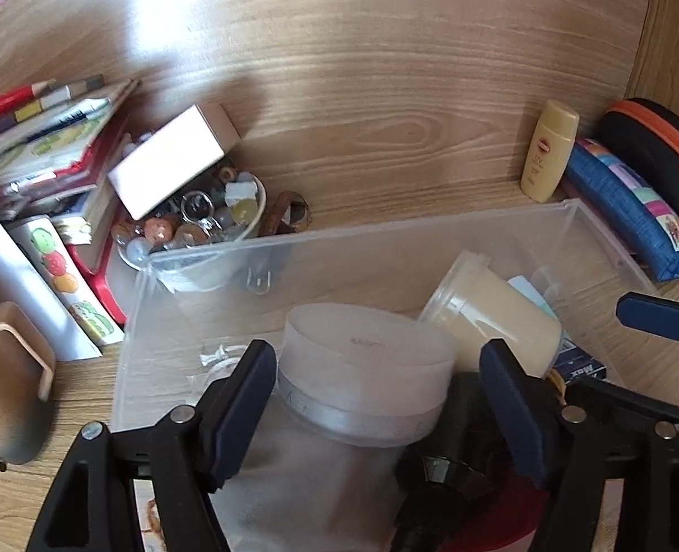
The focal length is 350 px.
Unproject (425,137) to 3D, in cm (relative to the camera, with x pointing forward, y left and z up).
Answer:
(27.8, -7.4, 12.2)

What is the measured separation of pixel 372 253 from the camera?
0.177 meters

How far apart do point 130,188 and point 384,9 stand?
20.8 centimetres

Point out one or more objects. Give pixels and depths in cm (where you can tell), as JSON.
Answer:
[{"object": "clear plastic bin", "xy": [525, 222]}, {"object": "small box", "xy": [172, 163], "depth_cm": 17.2}, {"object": "dark bottle", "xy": [436, 488], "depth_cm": 9.8}, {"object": "frosted white jar", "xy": [366, 373], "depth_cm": 10.0}, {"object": "cream jar", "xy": [497, 314], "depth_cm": 14.2}]

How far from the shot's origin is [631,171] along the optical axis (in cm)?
23.0

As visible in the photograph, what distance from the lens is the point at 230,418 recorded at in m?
0.080

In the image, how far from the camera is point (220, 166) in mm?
225

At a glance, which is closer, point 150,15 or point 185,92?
point 150,15

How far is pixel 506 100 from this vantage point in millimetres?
264

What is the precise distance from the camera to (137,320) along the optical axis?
133 millimetres

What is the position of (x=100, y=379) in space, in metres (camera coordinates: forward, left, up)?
(0.187, 0.165, -0.072)

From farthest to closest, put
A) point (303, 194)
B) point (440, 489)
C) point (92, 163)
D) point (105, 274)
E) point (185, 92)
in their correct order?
1. point (303, 194)
2. point (185, 92)
3. point (105, 274)
4. point (92, 163)
5. point (440, 489)

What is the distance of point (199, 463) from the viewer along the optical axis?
0.220 ft

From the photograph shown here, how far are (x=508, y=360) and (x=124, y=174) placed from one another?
0.691ft

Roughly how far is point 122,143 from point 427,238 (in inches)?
8.00

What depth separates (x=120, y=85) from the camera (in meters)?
0.172

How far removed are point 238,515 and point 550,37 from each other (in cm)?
39.0

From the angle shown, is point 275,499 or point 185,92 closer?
point 275,499
